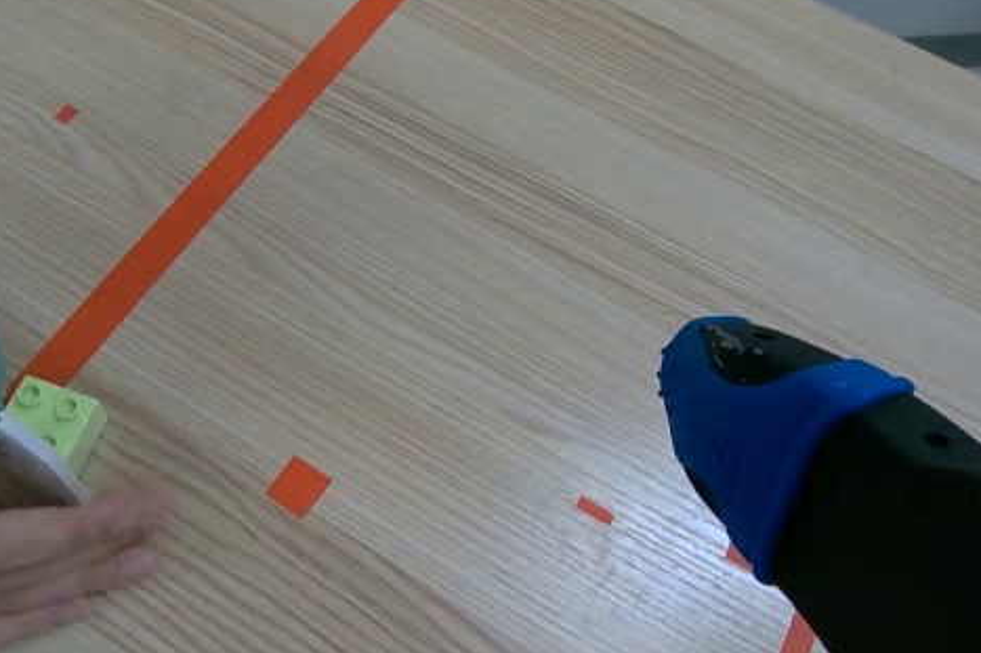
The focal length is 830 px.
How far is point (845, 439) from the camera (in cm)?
8.1
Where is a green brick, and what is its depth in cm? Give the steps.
Position in the image: (64, 416)
Endpoints: (23, 382), (93, 443)
Span in the image = sqrt((93 - 23)**2 + (443 - 382)**2) = 93 px
Physical span ~ 3.6 cm
Distance = focal length * physical span / span in the image = 830 * 3.6 / 93 = 32.1 cm
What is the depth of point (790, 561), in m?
0.092
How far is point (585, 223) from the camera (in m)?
0.398
